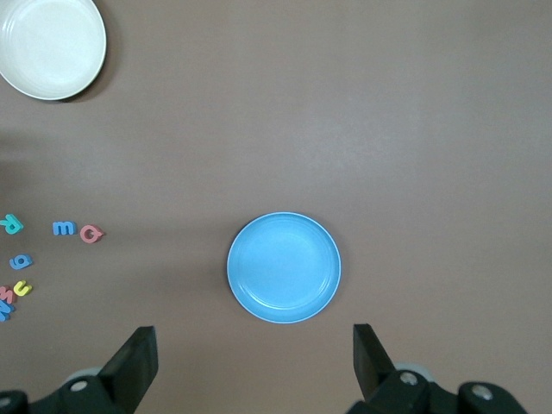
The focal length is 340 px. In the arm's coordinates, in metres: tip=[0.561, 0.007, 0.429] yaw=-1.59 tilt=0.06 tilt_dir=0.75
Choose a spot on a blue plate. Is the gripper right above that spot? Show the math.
Blue plate: pixel (285, 262)
Where the gripper would land: (279, 224)
Error right in the image ≈ 0.008 m
Error up in the image ≈ -0.069 m
Image right, in the arm's axes = (cos(yaw), sin(yaw)) = (cos(-1.59), sin(-1.59)) = (-0.019, -1.000)
Image up, in the arm's axes = (-sin(yaw), cos(yaw)) = (1.000, -0.019)
Move = error right × image right + error up × image up = 0.008 × (-0.019, -1.000) + (-0.069) × (1.000, -0.019) = (-0.069, -0.007) m
Goal = tip + move = (0.561, 0.007) + (-0.069, -0.007) = (0.492, 0.000) m
Distance to move = √((-0.069)² + (-0.007)²) = 0.069 m
Lined up (within 0.02 m)? 0.069 ≥ 0.02, so no
